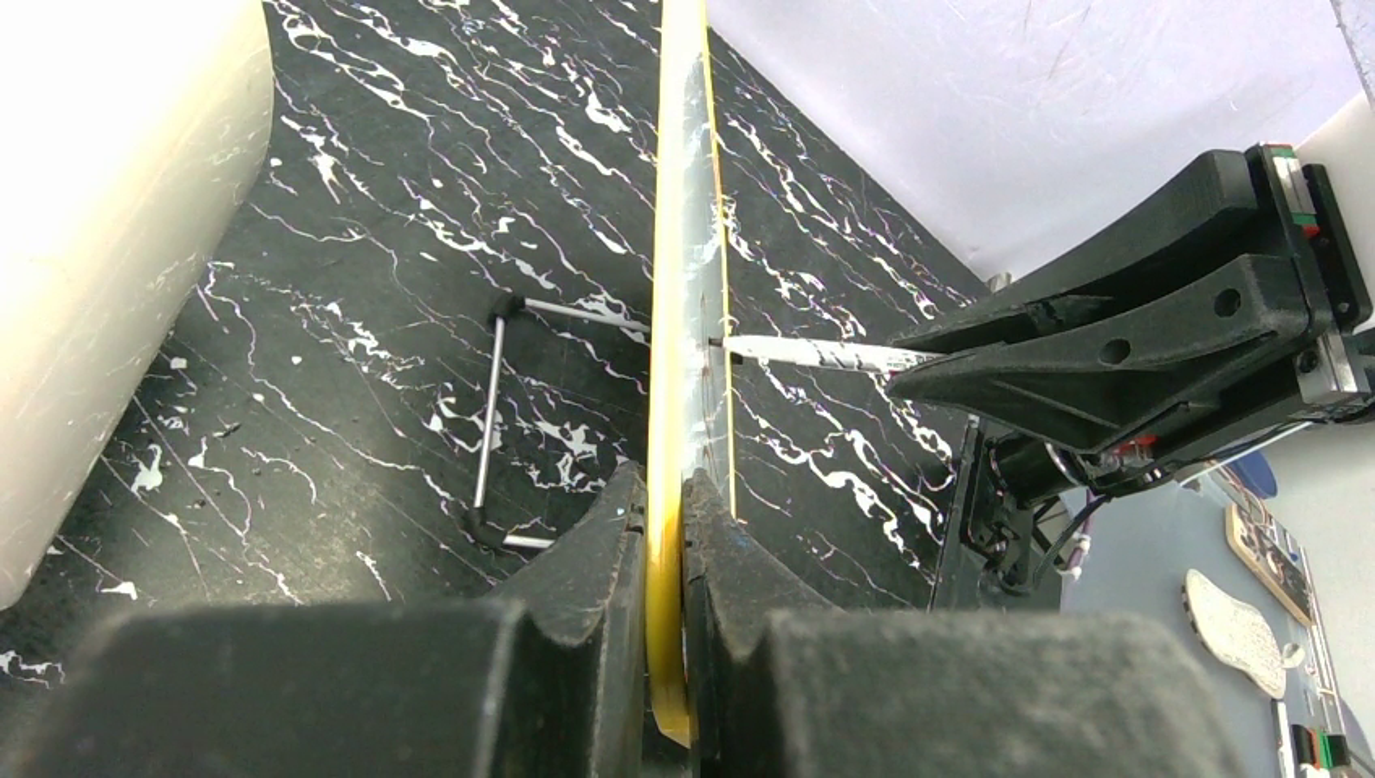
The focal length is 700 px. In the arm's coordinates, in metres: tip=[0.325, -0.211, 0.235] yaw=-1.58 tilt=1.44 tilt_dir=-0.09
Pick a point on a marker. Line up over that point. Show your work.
Marker: pixel (861, 363)
Spot straight below the gripper: (663, 479)
Gap right in the picture ≈ 0.109 m
Gap up in the picture ≈ 0.088 m
Picture right, in the arm's axes = (cos(yaw), sin(yaw)) = (cos(-1.58), sin(-1.58)) = (-0.009, -1.000)
Picture up, in the arm's axes = (-sin(yaw), cos(yaw)) = (1.000, -0.009)
Move = gap right * picture right + gap up * picture up = 0.109 * (-0.009, -1.000) + 0.088 * (1.000, -0.009) = (0.087, -0.110) m
Target = tip + move = (0.325, -0.211) + (0.087, -0.110) = (0.412, -0.321) m
Length of the move = sqrt(0.087^2 + (-0.110)^2) = 0.140 m
Already lined up (within 0.02 m)? 0.140 >= 0.02, so no
